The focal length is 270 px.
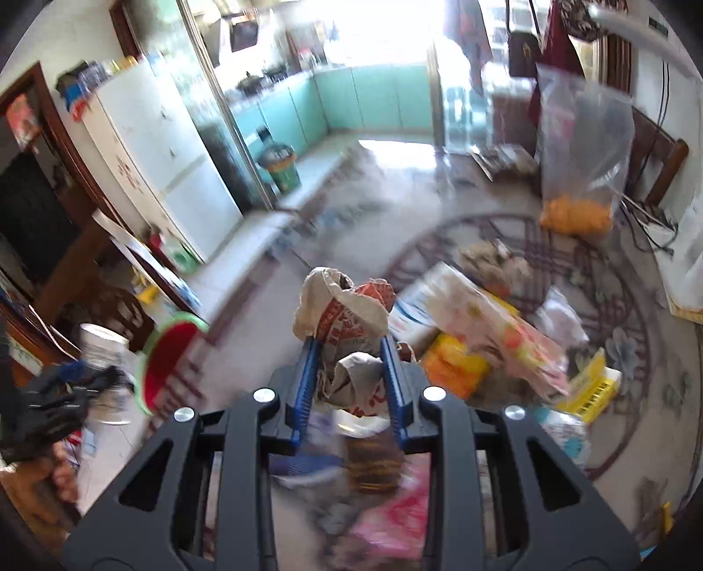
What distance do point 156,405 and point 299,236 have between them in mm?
385

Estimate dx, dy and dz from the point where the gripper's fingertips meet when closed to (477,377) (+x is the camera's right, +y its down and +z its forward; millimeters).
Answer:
(122, 62, 97)

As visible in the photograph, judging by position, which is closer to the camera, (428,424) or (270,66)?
(428,424)

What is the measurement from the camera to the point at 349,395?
4.19 inches

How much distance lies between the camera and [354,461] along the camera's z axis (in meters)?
0.20

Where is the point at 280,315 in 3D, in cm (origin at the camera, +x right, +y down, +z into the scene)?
(-9.7, 5.7, 37.0)

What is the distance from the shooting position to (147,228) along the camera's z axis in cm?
161.6

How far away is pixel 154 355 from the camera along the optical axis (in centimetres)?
49.6

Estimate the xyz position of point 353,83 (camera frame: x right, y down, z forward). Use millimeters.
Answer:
(27, -1852, 2136)

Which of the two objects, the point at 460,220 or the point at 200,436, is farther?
the point at 460,220

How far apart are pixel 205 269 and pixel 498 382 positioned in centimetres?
187.6

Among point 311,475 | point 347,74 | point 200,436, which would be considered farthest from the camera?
point 347,74

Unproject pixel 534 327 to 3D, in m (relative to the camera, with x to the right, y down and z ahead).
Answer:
(0.228, 0.064, 0.273)

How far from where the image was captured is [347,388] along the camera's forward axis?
10.6 centimetres

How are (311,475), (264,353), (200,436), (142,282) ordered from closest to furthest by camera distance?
(200,436)
(311,475)
(264,353)
(142,282)

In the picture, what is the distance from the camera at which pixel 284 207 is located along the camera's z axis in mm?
1922

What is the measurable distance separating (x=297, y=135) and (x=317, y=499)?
104.14 inches

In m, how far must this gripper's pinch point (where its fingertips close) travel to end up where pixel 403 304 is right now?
0.18

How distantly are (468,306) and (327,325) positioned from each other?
140mm

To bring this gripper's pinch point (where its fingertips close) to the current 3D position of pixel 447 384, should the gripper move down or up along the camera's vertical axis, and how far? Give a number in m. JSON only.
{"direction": "down", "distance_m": 0.068}

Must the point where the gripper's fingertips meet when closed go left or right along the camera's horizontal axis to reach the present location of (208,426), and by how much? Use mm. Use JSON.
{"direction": "left", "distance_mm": 45}

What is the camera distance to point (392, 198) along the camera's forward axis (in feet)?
1.59

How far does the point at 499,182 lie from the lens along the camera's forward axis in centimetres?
45.5

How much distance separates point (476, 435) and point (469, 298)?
159mm

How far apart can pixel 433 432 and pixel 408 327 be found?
21.9cm

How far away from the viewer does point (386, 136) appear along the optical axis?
92.93 inches
